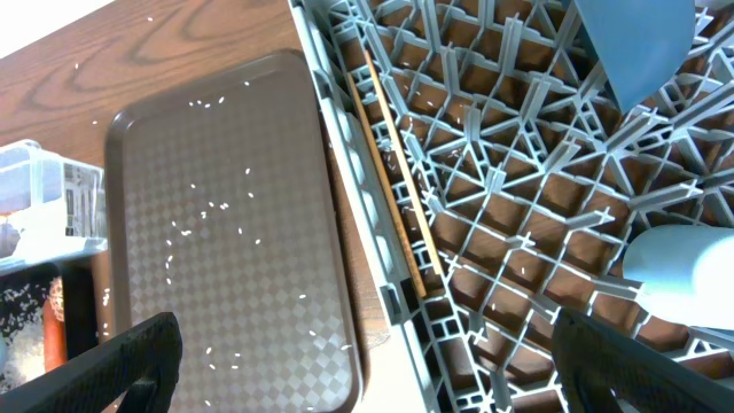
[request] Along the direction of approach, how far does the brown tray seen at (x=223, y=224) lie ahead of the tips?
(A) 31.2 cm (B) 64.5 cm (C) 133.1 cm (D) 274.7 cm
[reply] (A)
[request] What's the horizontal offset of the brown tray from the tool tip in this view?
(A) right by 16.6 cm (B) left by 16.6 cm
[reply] (B)
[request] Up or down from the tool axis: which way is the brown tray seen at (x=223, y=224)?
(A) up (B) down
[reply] (B)
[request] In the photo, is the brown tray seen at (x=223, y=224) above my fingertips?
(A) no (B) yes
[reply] (B)
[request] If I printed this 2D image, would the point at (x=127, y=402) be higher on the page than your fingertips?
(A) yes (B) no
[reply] (B)
